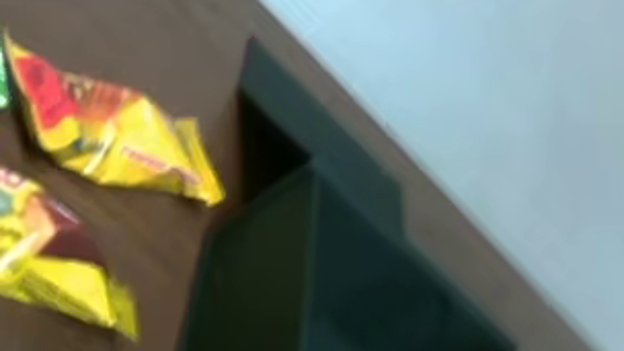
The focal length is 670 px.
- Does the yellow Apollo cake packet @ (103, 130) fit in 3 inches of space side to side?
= Yes
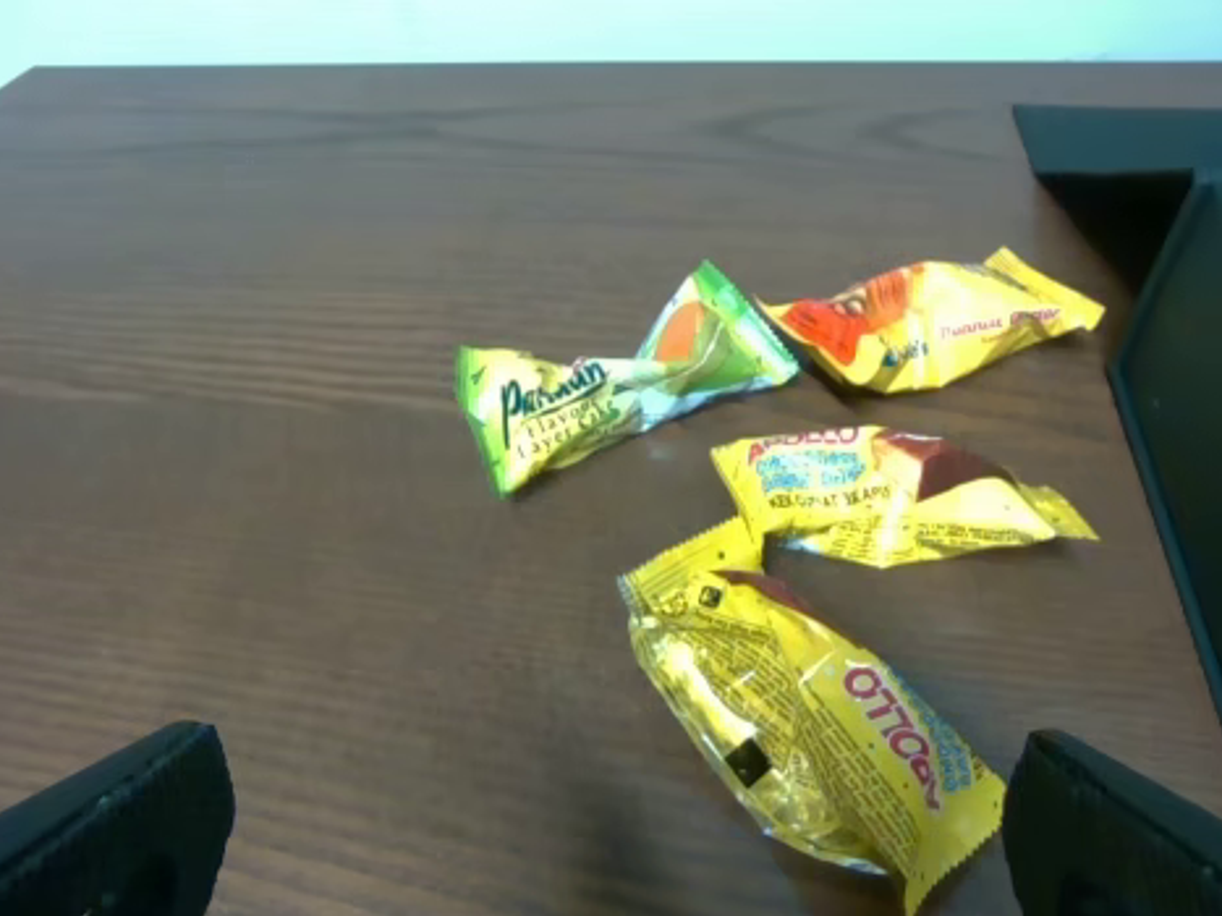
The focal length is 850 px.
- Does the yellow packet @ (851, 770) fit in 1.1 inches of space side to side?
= No
